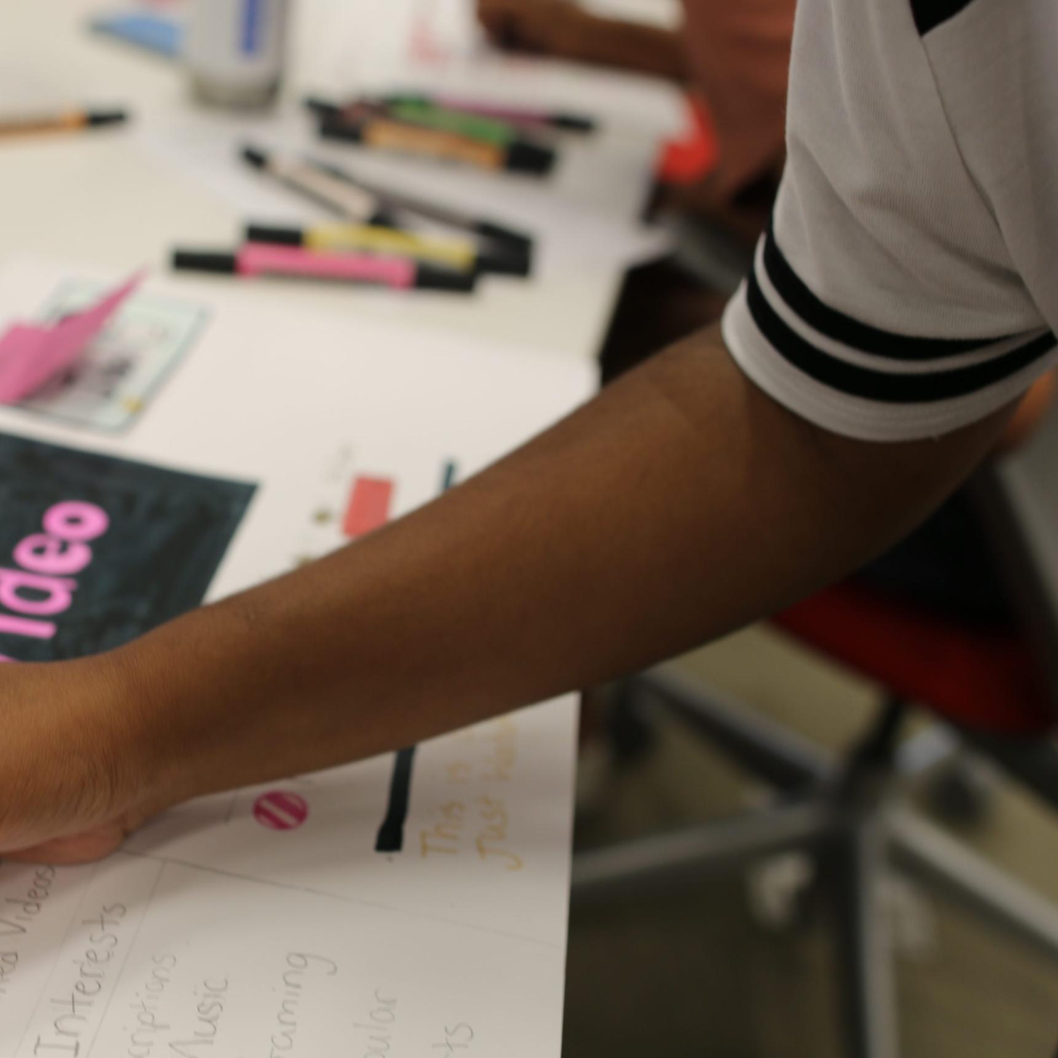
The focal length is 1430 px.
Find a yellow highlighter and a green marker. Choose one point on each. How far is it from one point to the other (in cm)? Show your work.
Yellow highlighter: pixel (388, 244), depth: about 70.3 cm
Green marker: pixel (453, 120), depth: about 83.4 cm
Offset in the image plane: about 10.7 cm
Depth offset = 83.4 - 70.3 = 13.1 cm
Straight-line distance = sqrt(offset in the image plane^2 + depth offset^2) = sqrt(10.7^2 + 13.1^2) = 16.9 cm
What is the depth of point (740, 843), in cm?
106.1
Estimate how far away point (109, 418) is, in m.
0.565
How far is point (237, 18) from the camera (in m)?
0.804
